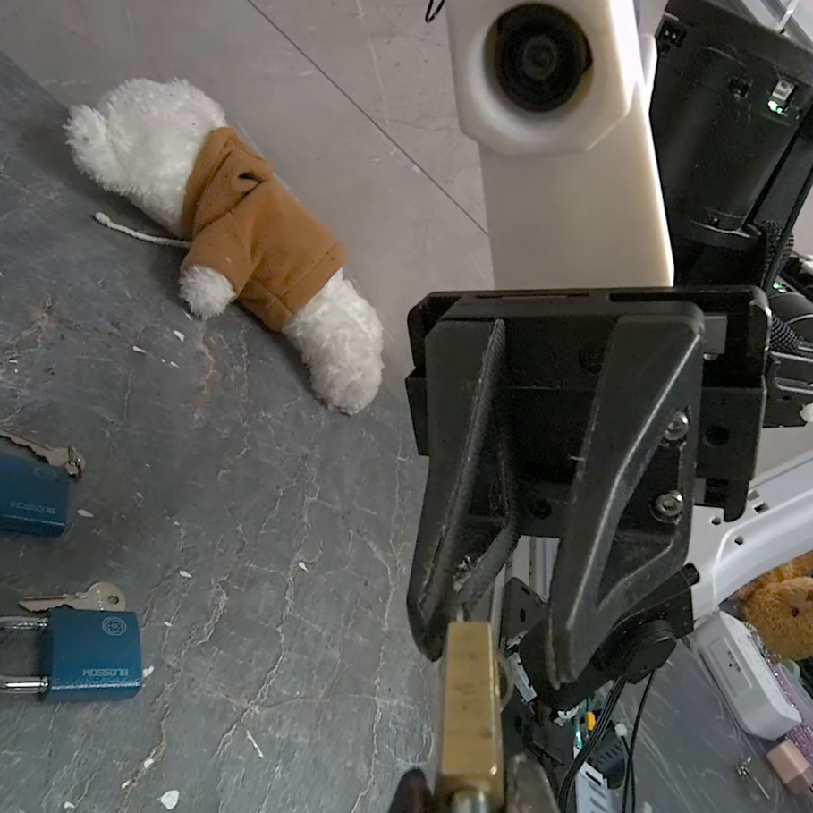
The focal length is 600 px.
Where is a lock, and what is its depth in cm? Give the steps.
Position in the image: (90, 638)
Endpoints: (50, 610), (52, 701)
Apparent size = sqrt((52 - 50)**2 + (701 - 610)**2) = 91 px
Real size ~ 3.6 cm
Depth = focal length * real size / apparent size = 600 * 3.6 / 91 = 23.7 cm
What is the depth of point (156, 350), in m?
0.432
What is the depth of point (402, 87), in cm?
59.2
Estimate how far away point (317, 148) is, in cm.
62.3
